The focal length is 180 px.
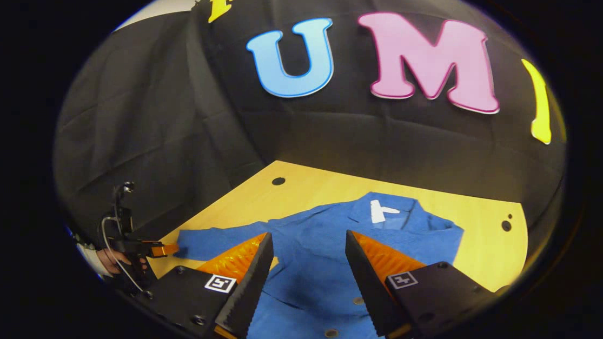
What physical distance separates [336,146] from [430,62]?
1.482ft

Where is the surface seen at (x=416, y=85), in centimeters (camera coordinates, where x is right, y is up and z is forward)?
(29.6, 24.5, 32.3)

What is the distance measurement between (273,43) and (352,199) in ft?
2.167

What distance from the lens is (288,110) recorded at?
611 mm

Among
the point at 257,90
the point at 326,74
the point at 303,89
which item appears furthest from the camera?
the point at 257,90

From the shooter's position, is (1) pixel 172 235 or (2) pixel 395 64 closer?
(2) pixel 395 64

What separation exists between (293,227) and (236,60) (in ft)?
2.467

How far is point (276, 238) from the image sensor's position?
1.411ft

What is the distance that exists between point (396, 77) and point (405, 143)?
0.221 m

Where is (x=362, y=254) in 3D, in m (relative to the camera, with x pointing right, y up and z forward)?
(0.042, -0.068, 0.102)

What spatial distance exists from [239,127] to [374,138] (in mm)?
643

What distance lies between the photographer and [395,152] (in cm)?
48.9

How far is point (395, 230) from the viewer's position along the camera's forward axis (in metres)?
0.363

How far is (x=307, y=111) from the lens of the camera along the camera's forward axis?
1.875ft

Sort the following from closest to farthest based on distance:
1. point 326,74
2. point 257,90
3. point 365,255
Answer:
point 365,255
point 326,74
point 257,90

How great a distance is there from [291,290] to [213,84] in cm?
94.7

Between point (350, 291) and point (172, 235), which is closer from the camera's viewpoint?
point (350, 291)

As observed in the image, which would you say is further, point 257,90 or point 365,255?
point 257,90

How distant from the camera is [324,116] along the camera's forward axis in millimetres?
550

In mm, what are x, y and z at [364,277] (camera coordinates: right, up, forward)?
(40, -81, 88)

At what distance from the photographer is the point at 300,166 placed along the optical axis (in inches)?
30.54

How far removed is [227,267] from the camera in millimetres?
87

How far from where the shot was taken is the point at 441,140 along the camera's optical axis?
14.49 inches
